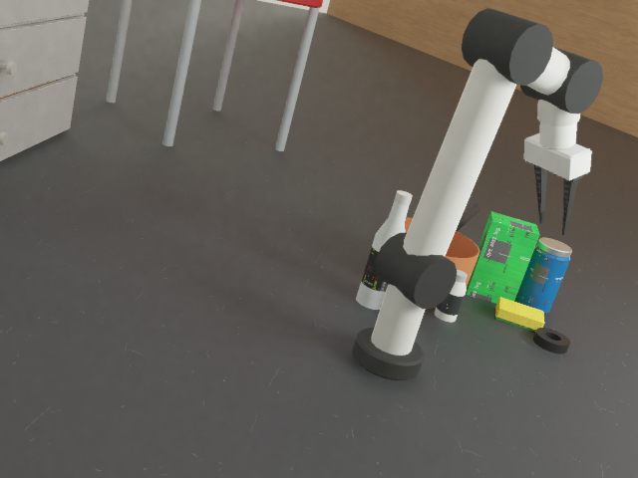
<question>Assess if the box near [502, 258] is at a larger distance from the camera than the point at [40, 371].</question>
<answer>yes</answer>
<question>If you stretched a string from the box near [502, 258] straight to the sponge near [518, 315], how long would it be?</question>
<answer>roughly 0.4 ft</answer>
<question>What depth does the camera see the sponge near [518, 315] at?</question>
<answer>Its depth is about 5.4 ft.</answer>
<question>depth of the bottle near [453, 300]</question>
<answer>Roughly 5.1 ft.</answer>
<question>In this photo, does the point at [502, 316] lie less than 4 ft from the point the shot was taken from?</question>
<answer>no</answer>
